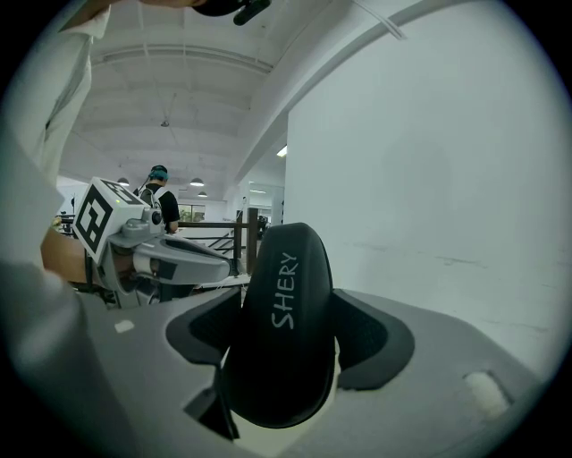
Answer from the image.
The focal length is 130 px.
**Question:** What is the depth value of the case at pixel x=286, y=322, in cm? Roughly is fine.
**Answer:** Roughly 8 cm from the viewpoint.

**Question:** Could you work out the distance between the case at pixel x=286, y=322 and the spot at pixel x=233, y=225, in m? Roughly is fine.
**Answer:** The distance is about 2.04 m.

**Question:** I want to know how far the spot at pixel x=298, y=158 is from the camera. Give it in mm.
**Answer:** Depth: 878 mm.

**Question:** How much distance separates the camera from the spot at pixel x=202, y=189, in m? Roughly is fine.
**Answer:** The spot at pixel x=202, y=189 sits about 4.70 m away.

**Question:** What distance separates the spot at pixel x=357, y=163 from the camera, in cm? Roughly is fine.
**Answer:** I'd say 50 cm.

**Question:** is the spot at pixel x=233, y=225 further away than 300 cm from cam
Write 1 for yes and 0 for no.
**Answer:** 0

